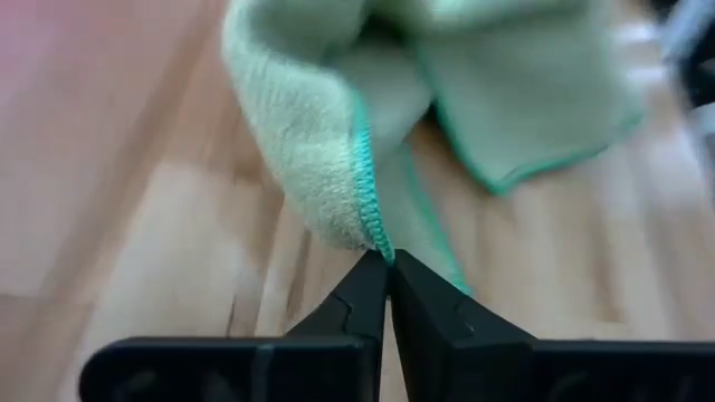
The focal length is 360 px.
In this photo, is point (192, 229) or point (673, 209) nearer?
point (192, 229)

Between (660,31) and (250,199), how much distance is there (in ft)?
1.376

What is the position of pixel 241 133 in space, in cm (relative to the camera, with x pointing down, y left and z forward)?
(-2.6, 4.4, 13.4)

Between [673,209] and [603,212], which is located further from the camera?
[673,209]

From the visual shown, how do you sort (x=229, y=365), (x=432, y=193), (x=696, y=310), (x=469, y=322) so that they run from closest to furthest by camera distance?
(x=229, y=365)
(x=469, y=322)
(x=432, y=193)
(x=696, y=310)

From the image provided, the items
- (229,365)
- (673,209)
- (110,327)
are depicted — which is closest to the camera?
(229,365)

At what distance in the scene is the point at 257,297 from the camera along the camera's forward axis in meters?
0.115

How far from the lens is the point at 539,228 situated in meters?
0.177

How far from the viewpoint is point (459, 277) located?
14.8 cm

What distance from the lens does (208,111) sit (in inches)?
5.21

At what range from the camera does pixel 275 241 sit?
12.4 cm

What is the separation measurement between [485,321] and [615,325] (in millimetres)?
151

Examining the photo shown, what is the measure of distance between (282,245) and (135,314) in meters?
0.046

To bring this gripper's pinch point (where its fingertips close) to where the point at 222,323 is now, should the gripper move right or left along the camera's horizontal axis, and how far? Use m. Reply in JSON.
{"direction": "left", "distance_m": 0.051}

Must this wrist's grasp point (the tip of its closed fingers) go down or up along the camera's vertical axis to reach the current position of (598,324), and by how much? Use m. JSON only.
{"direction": "down", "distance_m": 0.037}

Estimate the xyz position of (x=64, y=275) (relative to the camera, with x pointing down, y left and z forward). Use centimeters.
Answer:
(1.9, 8.1, 9.8)

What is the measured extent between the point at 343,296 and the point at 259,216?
0.063m

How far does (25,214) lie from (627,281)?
25.0 centimetres

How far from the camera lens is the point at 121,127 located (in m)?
0.118

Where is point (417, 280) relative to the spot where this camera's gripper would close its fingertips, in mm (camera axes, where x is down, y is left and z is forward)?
(-2, -3, -29)

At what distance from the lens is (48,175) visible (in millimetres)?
105

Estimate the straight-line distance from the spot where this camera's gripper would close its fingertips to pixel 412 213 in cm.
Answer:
4.6

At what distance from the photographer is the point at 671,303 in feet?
0.634

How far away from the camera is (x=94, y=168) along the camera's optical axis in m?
0.111

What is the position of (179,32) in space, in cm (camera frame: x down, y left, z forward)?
(-6.7, 7.1, 14.0)

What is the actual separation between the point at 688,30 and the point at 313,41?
1.237 feet

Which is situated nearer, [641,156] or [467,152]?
[467,152]
